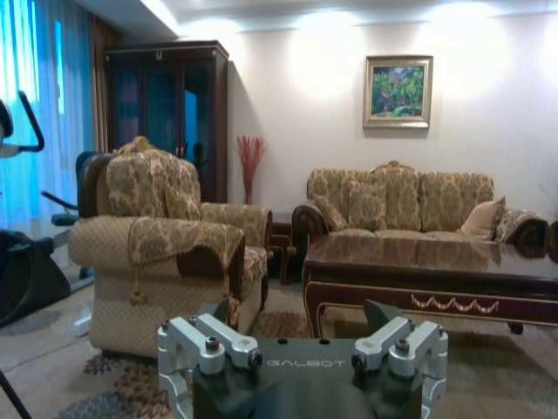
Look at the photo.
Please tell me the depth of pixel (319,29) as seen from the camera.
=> roughly 136.6 inches
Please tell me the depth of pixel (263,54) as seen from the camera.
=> roughly 141.4 inches
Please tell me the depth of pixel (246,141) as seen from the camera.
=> roughly 137.3 inches
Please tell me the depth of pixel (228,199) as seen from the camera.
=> roughly 148.7 inches
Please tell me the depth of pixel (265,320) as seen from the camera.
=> roughly 85.6 inches
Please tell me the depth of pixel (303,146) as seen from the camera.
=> roughly 140.9 inches
